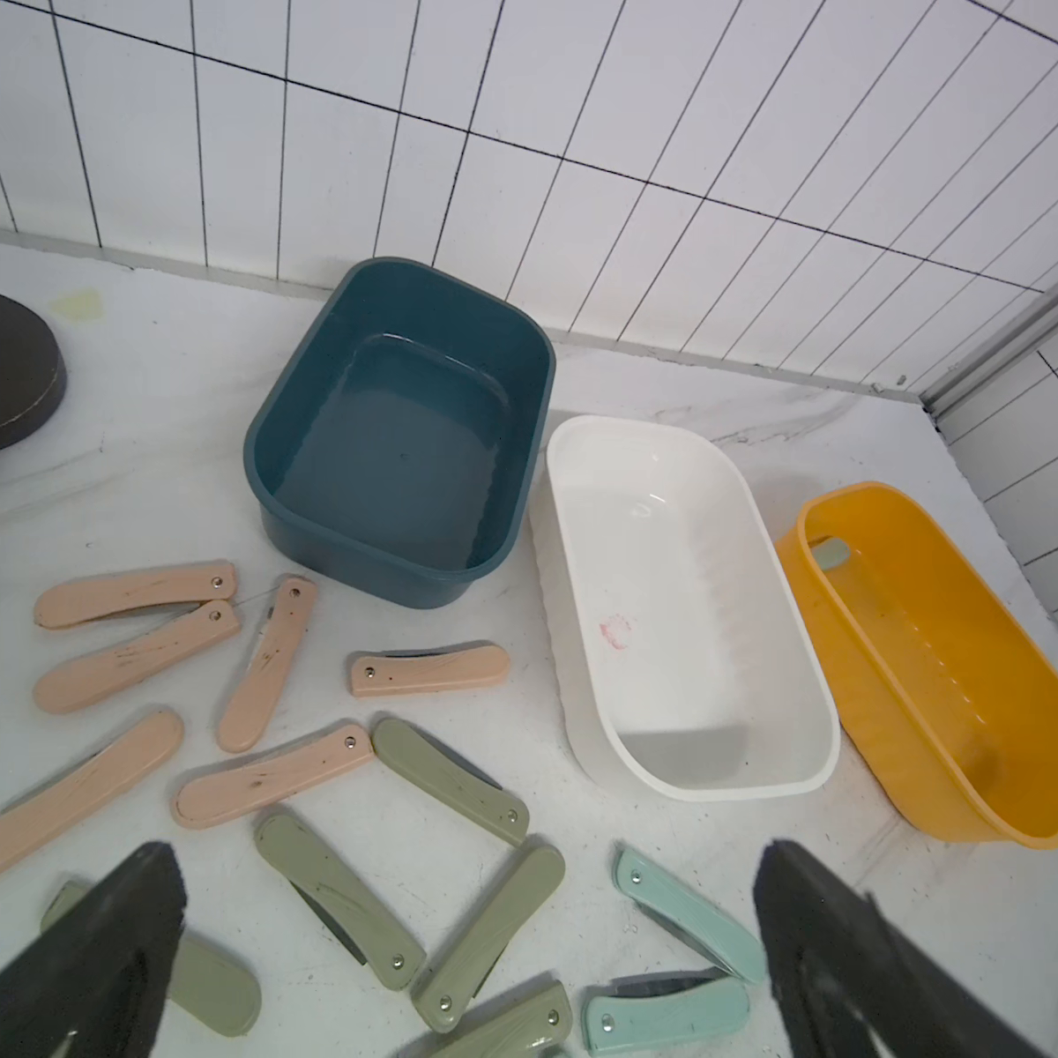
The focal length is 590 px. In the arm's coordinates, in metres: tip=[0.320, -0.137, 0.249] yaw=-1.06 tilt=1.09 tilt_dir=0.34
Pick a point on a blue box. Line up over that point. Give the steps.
Blue box: pixel (273, 432)
Where the gripper would land: (296, 930)
Error right in the picture ≈ -0.053 m
Error up in the picture ≈ 0.233 m
Picture right, in the arm's axes = (cos(yaw), sin(yaw)) = (cos(-1.06), sin(-1.06)) = (0.489, -0.872)
Picture up, in the arm's axes = (-sin(yaw), cos(yaw)) = (0.872, 0.489)
Move = error right · picture right + error up · picture up = -0.053 · (0.489, -0.872) + 0.233 · (0.872, 0.489) = (0.177, 0.160) m
Goal = tip + move = (0.320, -0.137) + (0.177, 0.160) = (0.497, 0.023) m
Distance to move = √(0.177² + 0.160²) = 0.239 m
Lined up before the move (within 0.02 m)? 0.239 ≥ 0.02, so no
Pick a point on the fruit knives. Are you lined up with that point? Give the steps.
Fruit knives: pixel (273, 776)
Where the gripper would land: (296, 930)
Error right in the picture ≈ -0.021 m
Error up in the picture ≈ 0.061 m
Picture right, in the arm's axes = (cos(yaw), sin(yaw)) = (cos(-1.06), sin(-1.06)) = (0.489, -0.872)
Picture up, in the arm's axes = (-sin(yaw), cos(yaw)) = (0.872, 0.489)
Move = error right · picture right + error up · picture up = -0.021 · (0.489, -0.872) + 0.061 · (0.872, 0.489) = (0.043, 0.048) m
Goal = tip + move = (0.320, -0.137) + (0.043, 0.048) = (0.363, -0.089) m
Distance to move = √(0.043² + 0.048²) = 0.064 m
Lined up (within 0.02 m)? 0.064 ≥ 0.02, so no
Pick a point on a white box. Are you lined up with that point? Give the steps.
White box: pixel (564, 551)
Where the gripper would land: (296, 930)
Error right in the picture ≈ 0.126 m
Error up in the picture ≈ 0.180 m
Picture right, in the arm's axes = (cos(yaw), sin(yaw)) = (cos(-1.06), sin(-1.06)) = (0.489, -0.872)
Picture up, in the arm's axes = (-sin(yaw), cos(yaw)) = (0.872, 0.489)
Move = error right · picture right + error up · picture up = 0.126 · (0.489, -0.872) + 0.180 · (0.872, 0.489) = (0.219, -0.022) m
Goal = tip + move = (0.320, -0.137) + (0.219, -0.022) = (0.539, -0.159) m
Distance to move = √(0.219² + (-0.022)²) = 0.220 m
Lined up (within 0.02 m)? 0.220 ≥ 0.02, so no
